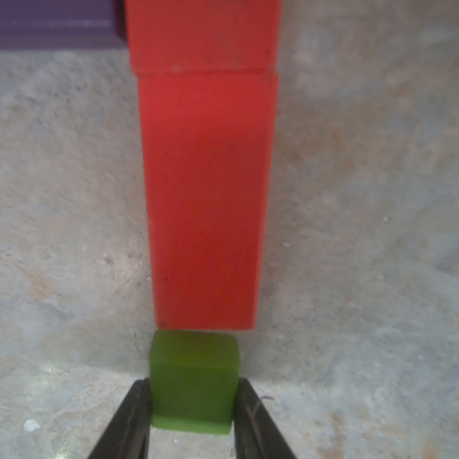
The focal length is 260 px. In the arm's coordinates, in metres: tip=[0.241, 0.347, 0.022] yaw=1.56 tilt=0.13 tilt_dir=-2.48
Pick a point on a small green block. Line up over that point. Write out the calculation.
Small green block: at (194, 381)
Going straight down, the gripper lands at: (192, 387)
Error right in the image ~ 0.001 m
Error up in the image ~ 0.010 m
Image right, in the arm's axes = (cos(yaw), sin(yaw)) = (cos(1.56), sin(1.56)) = (0.011, 1.000)
Image up, in the arm's axes = (-sin(yaw), cos(yaw)) = (-1.000, 0.011)
Move = error right * image right + error up * image up = 0.001 * (0.011, 1.000) + 0.010 * (-1.000, 0.011) = (-0.010, 0.001) m
Goal = tip + move = (0.241, 0.347) + (-0.010, 0.001) = (0.231, 0.348) m
Distance to move = sqrt((-0.010)**2 + 0.001**2) = 0.010 m
Lined up before the move (within 0.02 m)? 0.010 < 0.02, so yes
